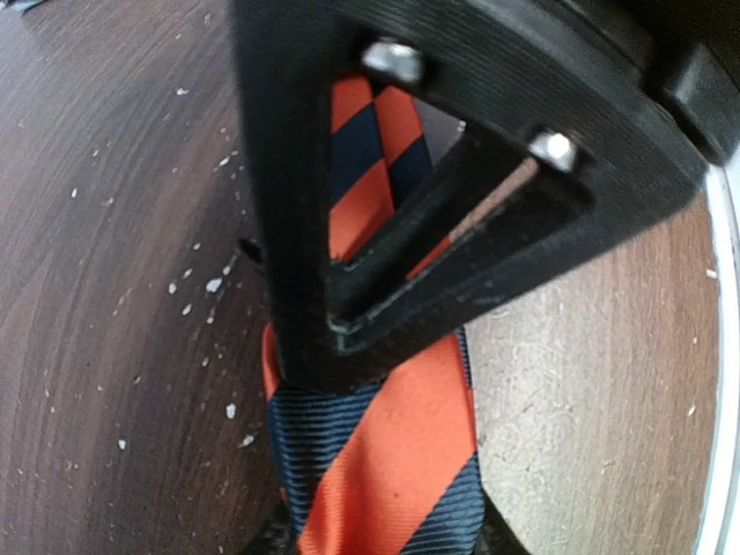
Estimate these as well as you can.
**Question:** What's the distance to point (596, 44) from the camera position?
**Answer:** About 3.0 cm from the camera.

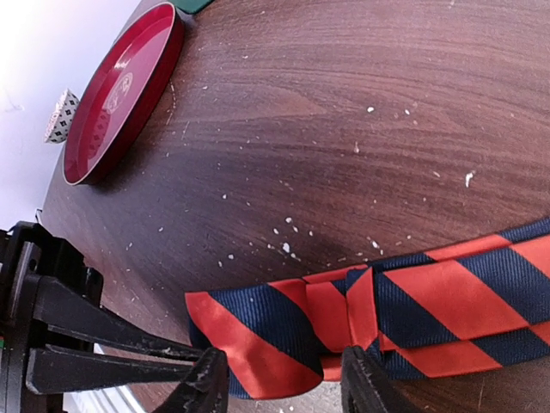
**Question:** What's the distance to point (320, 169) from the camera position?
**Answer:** About 16.2 cm from the camera.

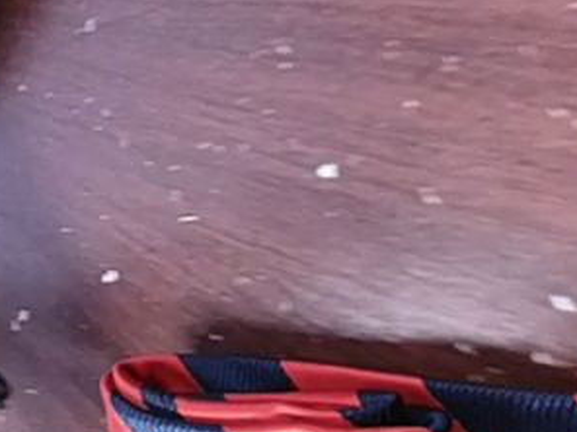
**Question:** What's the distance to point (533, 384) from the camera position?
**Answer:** About 9.9 cm from the camera.

